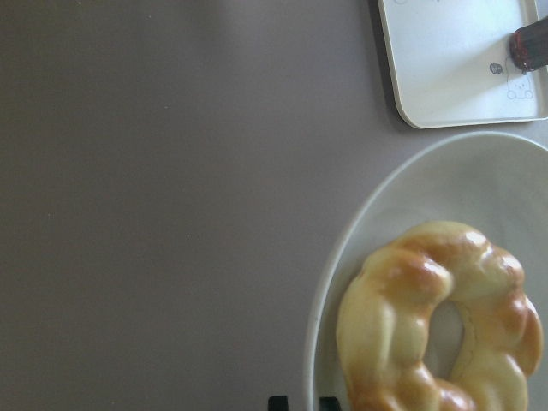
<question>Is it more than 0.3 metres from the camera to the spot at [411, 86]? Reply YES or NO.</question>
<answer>YES</answer>
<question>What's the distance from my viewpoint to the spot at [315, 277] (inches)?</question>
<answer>15.7 inches</answer>
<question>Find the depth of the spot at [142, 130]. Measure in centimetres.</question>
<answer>33.8 centimetres</answer>
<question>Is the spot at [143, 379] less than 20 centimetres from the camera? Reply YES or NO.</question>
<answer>NO</answer>
